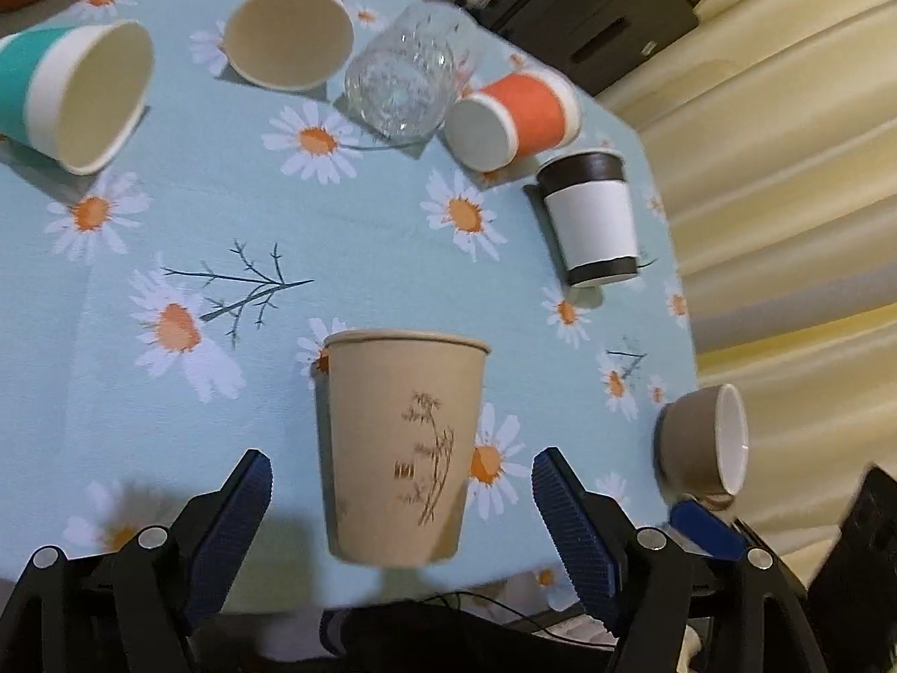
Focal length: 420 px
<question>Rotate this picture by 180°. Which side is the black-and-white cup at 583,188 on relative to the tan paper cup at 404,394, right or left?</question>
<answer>left</answer>
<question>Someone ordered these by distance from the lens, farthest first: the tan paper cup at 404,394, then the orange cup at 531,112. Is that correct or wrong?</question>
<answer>wrong</answer>
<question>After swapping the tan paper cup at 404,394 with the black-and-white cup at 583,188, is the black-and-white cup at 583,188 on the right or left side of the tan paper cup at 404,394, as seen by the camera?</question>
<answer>left</answer>
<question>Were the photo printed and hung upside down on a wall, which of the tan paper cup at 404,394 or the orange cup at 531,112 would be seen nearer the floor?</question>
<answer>the orange cup</answer>
